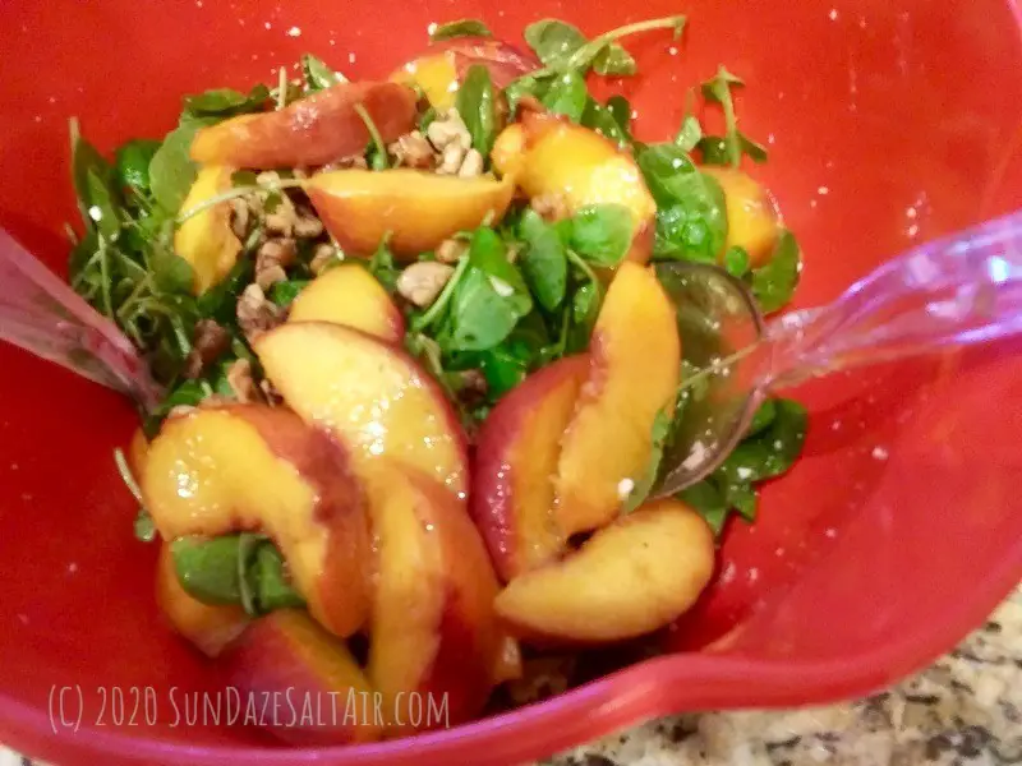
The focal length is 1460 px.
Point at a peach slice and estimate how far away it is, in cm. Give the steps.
Location: (618, 400)
Opposite edges: (583, 530), (652, 272)
Size in the image = √((652 − 583)² + (530 − 272)²) = 267 px
Real size ≈ 6.4 cm
Depth = focal length × real size ÷ size in the image = 1460 × 6.4 ÷ 267 = 35.0 cm
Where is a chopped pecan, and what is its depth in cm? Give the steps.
Location: (206, 347)
Opposite edges: (189, 379), (217, 324)
Size in the image = √((217 − 189)² + (379 − 324)²) = 62 px
Real size ≈ 1.6 cm
Depth = focal length × real size ÷ size in the image = 1460 × 1.6 ÷ 62 = 37.7 cm
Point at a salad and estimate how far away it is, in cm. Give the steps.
Location: (428, 364)
Opposite edges: (275, 732), (587, 37)
Size in the image = √((587 − 275)² + (732 − 37)²) = 762 px
Real size ≈ 19.3 cm
Depth = focal length × real size ÷ size in the image = 1460 × 19.3 ÷ 762 = 37.0 cm
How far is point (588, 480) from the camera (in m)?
0.34
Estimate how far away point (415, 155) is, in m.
0.40
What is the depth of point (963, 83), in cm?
34.0
